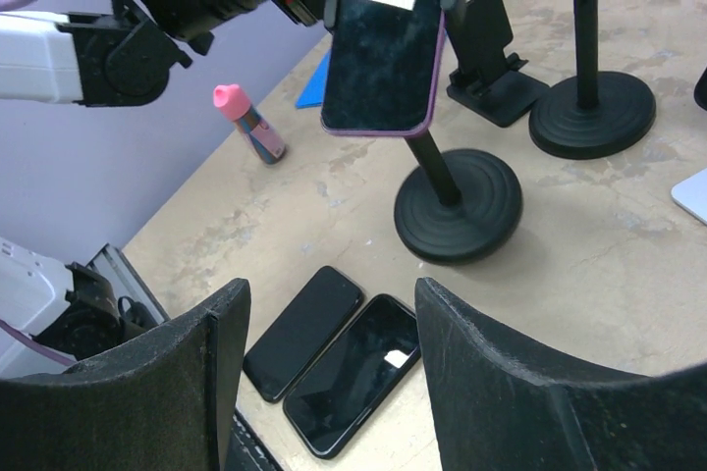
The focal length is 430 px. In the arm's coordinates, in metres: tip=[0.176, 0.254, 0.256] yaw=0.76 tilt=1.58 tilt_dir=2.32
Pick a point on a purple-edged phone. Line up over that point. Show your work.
Purple-edged phone: pixel (388, 36)
Going straight down, the gripper lands at: (483, 445)
Error right in the picture ≈ 0.033 m (measured parallel to the ground, though from here the point appears left of the landing spot)
Error up in the picture ≈ 0.168 m
Picture right, in the arm's axes = (cos(yaw), sin(yaw)) = (cos(0.76), sin(0.76)) = (0.725, 0.689)
Picture up, in the arm's axes = (-sin(yaw), cos(yaw)) = (-0.689, 0.725)
Move = error right · picture right + error up · picture up = 0.033 · (0.725, 0.689) + 0.168 · (-0.689, 0.725) = (-0.092, 0.145) m
Goal = tip + move = (0.176, 0.254) + (-0.092, 0.145) = (0.084, 0.399) m
Length of the move = √((-0.092)² + 0.145²) = 0.172 m
Lined up before the move (within 0.02 m)? 0.172 ≥ 0.02, so no
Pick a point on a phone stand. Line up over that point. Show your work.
Phone stand: pixel (460, 193)
Going straight down, the gripper lands at: (483, 445)
Error right in the picture ≈ 0.037 m (measured parallel to the ground, though from here the point appears left of the landing spot)
Error up in the picture ≈ 0.176 m
Picture right, in the arm's axes = (cos(yaw), sin(yaw)) = (cos(0.76), sin(0.76)) = (0.725, 0.689)
Picture up, in the arm's axes = (-sin(yaw), cos(yaw)) = (-0.689, 0.725)
Move = error right · picture right + error up · picture up = 0.037 · (0.725, 0.689) + 0.176 · (-0.689, 0.725) = (-0.094, 0.153) m
Goal = tip + move = (0.176, 0.254) + (-0.094, 0.153) = (0.082, 0.407) m
Length of the move = √((-0.094)² + 0.153²) = 0.180 m
Lined up before the move (within 0.02 m)? 0.180 ≥ 0.02, so no
